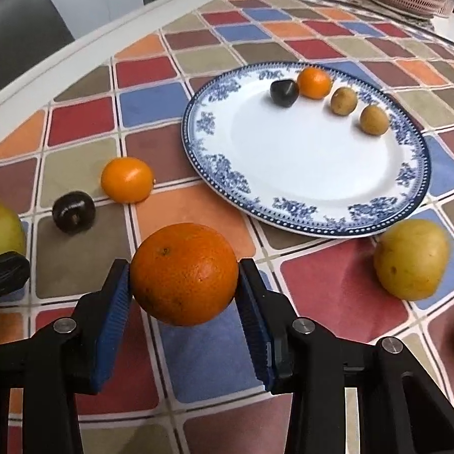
> From the camera's viewpoint, would 'go right of the yellow fruit located at [411, 256]' be a good hint for finding the orange located at [182, 274]?
no
> Which appears later when sweeping across the photo from left to right, the yellow fruit located at [411, 256] or the orange located at [182, 274]?
the yellow fruit
> To tow the blue-rimmed plate located at [299, 167] further from the centre of the photo, which side of it should the rope be tied to, right or left?
right
